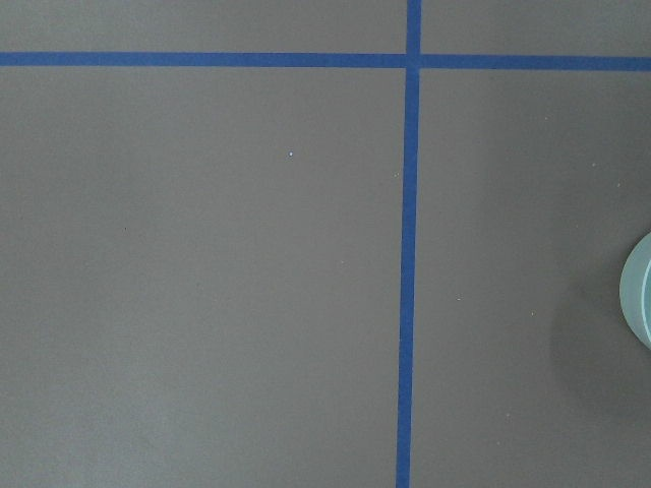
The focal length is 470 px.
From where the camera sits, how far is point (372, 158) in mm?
342

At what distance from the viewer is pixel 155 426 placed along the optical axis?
358 millimetres

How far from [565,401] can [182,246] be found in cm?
30.5

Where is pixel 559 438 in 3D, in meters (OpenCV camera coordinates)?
(0.174, 0.143, 0.350)

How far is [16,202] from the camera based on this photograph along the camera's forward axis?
35.1 centimetres

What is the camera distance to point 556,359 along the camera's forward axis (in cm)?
34.7

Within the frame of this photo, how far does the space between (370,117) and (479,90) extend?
0.080m

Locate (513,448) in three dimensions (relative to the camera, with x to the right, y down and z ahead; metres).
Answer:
(0.140, 0.151, 0.351)

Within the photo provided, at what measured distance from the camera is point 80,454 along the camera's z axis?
36.1cm

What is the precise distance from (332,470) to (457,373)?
11.9 cm

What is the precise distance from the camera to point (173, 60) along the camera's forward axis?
342 mm

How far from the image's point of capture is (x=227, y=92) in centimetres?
34.2

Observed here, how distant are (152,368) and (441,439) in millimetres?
224

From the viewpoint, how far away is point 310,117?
34.2 cm

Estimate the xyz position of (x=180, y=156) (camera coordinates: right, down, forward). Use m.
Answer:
(-0.106, -0.066, 0.346)

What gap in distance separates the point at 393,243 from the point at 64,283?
0.810ft

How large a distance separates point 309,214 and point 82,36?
210mm

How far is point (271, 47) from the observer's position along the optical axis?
340mm
